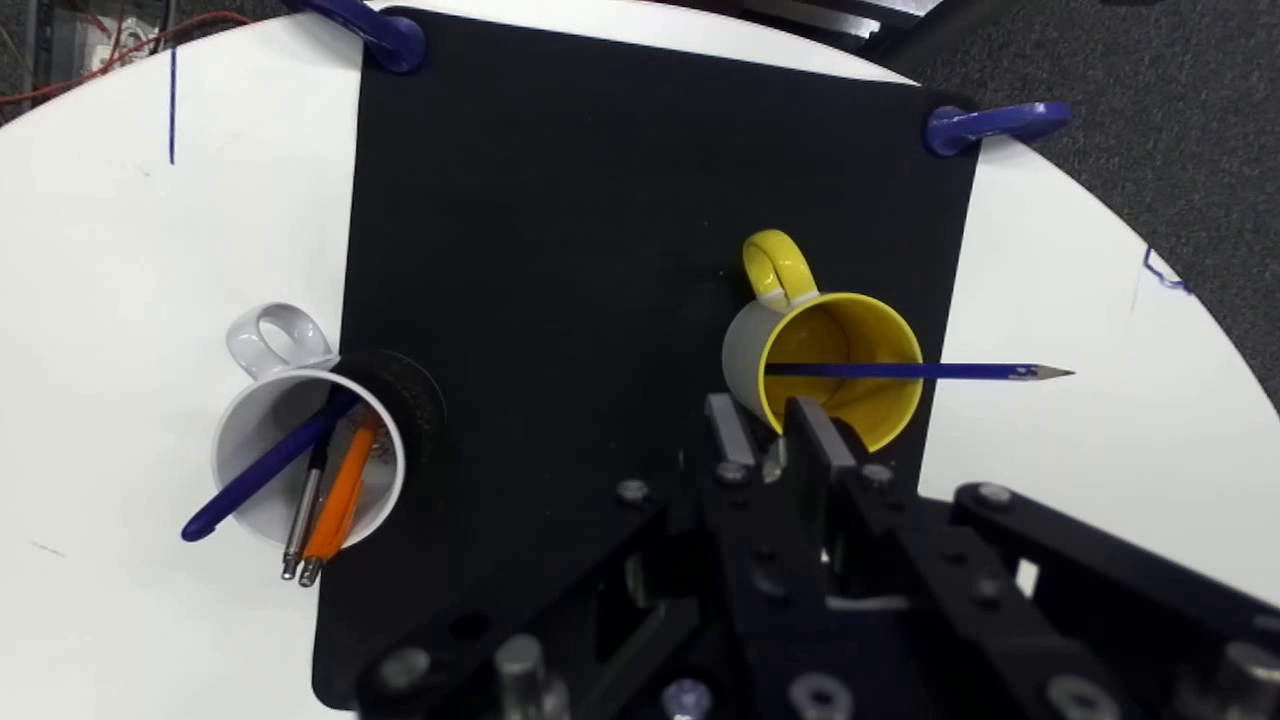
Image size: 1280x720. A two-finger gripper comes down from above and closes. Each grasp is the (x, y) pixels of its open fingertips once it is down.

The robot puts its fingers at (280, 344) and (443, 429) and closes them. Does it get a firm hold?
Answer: No

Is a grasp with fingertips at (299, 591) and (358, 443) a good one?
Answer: Yes

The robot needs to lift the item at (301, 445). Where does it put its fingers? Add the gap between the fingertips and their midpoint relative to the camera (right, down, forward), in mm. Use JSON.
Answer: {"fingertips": [[245, 364], [277, 511]], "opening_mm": 74, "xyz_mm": [-178, 39, 332]}

